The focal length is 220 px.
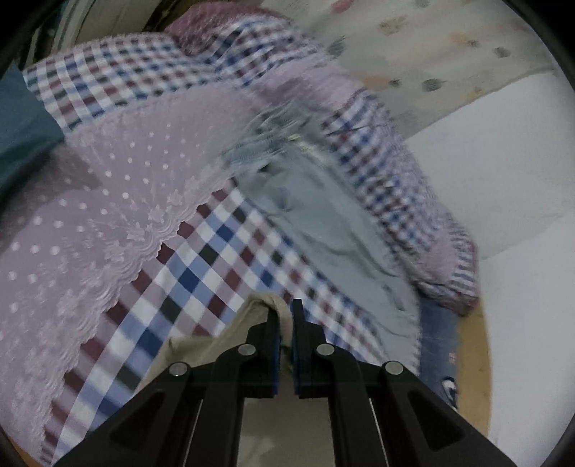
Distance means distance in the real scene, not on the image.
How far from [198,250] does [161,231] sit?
0.188 feet

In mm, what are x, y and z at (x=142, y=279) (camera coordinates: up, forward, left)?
(-34, 206, 155)

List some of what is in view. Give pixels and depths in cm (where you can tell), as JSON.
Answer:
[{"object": "checked sheet", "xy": [201, 266], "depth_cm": 27.4}, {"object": "teal cloth", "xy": [22, 122]}, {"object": "pink dotted lace-edged cloth", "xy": [108, 223]}, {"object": "beige garment", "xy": [205, 345]}]

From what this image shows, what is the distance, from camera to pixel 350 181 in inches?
26.35

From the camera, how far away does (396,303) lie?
64.4 cm

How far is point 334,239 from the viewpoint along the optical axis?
46.6 centimetres

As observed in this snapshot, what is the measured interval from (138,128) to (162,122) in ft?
0.17

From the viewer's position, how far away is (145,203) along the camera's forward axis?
0.24 m

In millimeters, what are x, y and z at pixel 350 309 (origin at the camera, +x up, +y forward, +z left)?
(-139, 474, -154)

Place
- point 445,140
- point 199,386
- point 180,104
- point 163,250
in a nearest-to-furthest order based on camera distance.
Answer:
point 199,386
point 163,250
point 180,104
point 445,140

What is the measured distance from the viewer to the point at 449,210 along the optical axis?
3.423ft

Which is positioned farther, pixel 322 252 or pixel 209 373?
pixel 322 252

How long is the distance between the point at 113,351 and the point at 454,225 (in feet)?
4.47

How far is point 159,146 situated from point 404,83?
109.1 cm

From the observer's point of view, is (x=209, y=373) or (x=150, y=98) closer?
(x=209, y=373)

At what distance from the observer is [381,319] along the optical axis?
555 mm

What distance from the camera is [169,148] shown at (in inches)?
11.61

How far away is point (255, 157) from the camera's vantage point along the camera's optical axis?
1.194 ft
